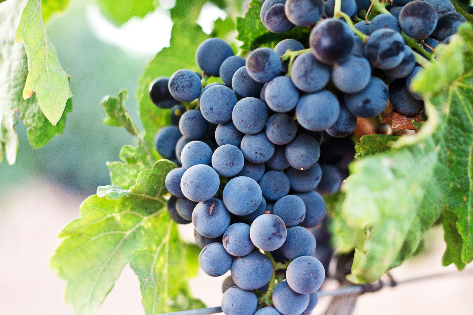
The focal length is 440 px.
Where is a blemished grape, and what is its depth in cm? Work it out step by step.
Position in the image: (331, 40)
Edges: (320, 61), (341, 21)
Apparent size = √((341 − 320)² + (61 − 21)²) = 45 px
Real size ≈ 1.3 cm
Depth = focal length × real size ÷ apparent size = 440 × 1.3 ÷ 45 = 12.7 cm
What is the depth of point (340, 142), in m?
0.19
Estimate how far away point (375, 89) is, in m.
0.13
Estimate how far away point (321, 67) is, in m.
0.13
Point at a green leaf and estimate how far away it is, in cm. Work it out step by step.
Position in the image: (118, 113)
Edges: (109, 95), (133, 135)
Apparent size = √((133 − 109)² + (135 − 95)²) = 47 px
Real size ≈ 2.1 cm
Depth = focal length × real size ÷ apparent size = 440 × 2.1 ÷ 47 = 19.7 cm
